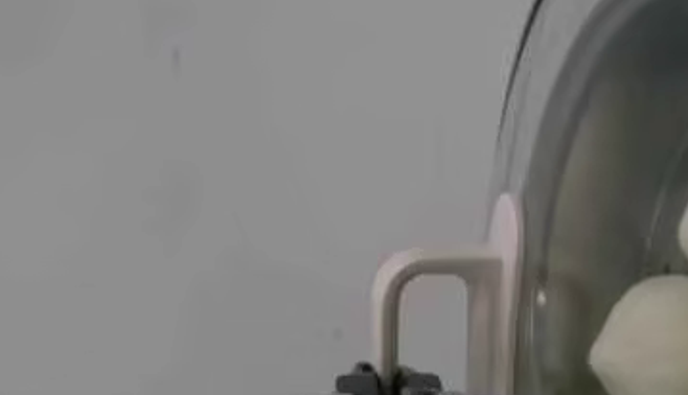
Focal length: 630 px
### what depth is pixel x=476, y=116 at
[cm] A rough figure will do.
52 cm.

### Quick sanity check: pixel x=608, y=355 more than 70 cm out from the camera? Return a boolean.
False

### Which is further into the scene, pixel x=14, y=380 or pixel x=395, y=380?
Pixel x=14, y=380.

### Is pixel x=317, y=23 less than 30 cm away from where the picture was taken? Return a boolean.
False

### Has pixel x=253, y=307 got more than 80 cm of space between it and the camera? Return a boolean.
False

### Tell me the distance from the viewpoint to pixel x=102, y=96. [cm] A rough figure will do.
52 cm.

